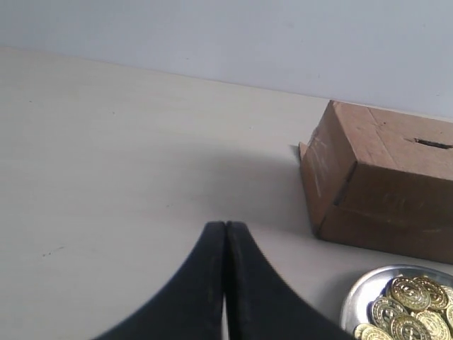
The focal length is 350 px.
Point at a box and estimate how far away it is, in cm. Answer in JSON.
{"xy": [382, 190], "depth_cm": 32.8}
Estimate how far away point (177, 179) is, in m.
0.416
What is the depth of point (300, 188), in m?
0.445
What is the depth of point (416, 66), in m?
0.677
